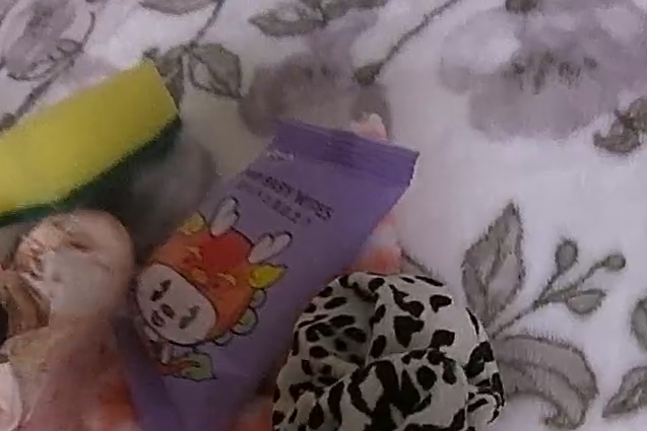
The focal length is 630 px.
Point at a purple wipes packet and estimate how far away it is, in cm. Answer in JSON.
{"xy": [218, 297], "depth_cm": 15.7}
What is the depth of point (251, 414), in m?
0.159
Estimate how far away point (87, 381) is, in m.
0.156
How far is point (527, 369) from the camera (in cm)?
15.9
